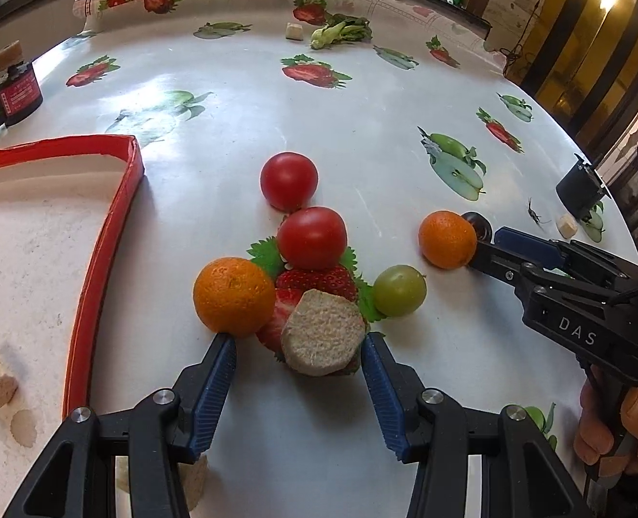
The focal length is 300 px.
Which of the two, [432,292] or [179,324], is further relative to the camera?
[432,292]

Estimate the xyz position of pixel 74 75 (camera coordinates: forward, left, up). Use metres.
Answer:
(0.217, 0.294, 0.230)

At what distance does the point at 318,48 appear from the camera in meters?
0.33

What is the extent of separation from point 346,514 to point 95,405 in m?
0.12

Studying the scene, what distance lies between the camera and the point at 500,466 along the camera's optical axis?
2.07 inches

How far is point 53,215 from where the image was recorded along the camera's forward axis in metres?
0.13

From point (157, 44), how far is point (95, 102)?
161 millimetres

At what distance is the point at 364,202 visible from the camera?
7.39 inches

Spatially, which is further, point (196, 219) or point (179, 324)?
point (196, 219)

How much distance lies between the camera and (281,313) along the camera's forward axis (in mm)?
139

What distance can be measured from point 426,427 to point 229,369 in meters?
0.08

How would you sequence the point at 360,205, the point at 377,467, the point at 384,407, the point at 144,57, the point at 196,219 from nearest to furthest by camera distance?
the point at 384,407, the point at 377,467, the point at 196,219, the point at 360,205, the point at 144,57

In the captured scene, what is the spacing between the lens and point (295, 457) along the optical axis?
0.11m

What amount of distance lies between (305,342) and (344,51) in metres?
0.39

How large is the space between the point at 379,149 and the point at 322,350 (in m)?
0.17

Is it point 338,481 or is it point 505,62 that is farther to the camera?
point 505,62

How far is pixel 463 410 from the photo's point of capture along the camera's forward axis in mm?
70

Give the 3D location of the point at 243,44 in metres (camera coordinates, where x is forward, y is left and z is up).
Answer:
(0.296, 0.090, 0.273)

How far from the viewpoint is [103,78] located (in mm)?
218

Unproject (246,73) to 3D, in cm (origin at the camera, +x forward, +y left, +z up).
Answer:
(25.1, 7.0, 18.8)

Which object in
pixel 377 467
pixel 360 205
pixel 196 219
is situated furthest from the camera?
pixel 360 205

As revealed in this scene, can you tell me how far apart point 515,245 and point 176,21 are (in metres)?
0.56

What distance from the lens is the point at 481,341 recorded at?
15.6cm
